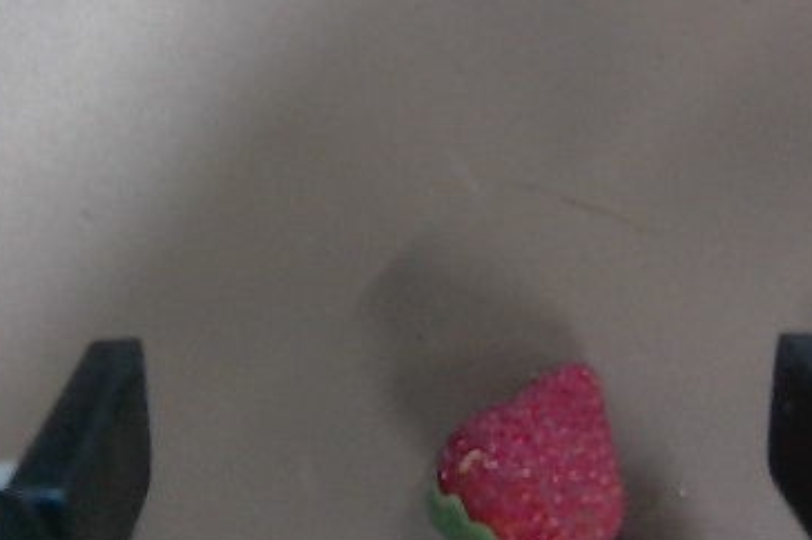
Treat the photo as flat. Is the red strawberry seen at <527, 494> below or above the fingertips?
below
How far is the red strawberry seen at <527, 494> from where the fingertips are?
22 millimetres
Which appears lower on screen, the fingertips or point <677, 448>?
point <677, 448>
